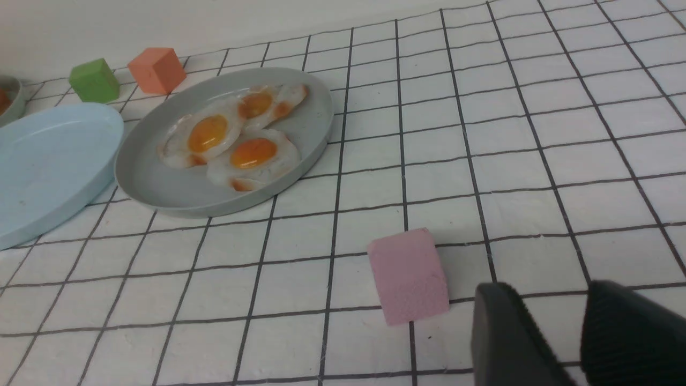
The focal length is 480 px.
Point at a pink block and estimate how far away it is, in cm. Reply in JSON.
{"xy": [410, 276], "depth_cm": 24.7}
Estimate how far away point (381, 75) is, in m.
0.46
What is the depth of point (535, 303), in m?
0.26
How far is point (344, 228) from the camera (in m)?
0.33
